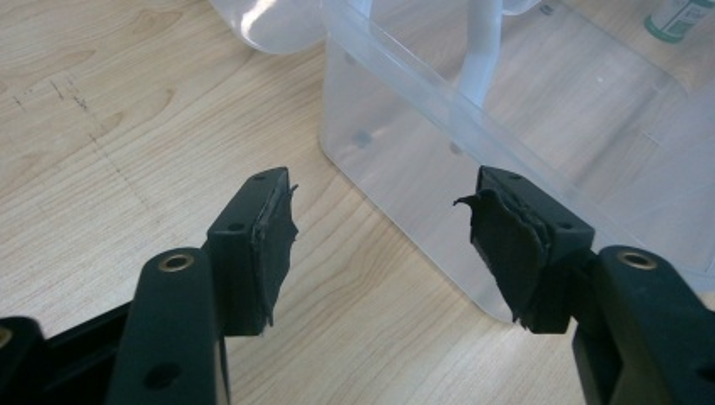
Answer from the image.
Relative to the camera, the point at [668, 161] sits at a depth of 27.9 cm.
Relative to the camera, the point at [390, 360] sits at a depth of 18.2 cm.
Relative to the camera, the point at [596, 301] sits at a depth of 7.0 cm.
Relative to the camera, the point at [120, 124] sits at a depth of 22.0 cm.
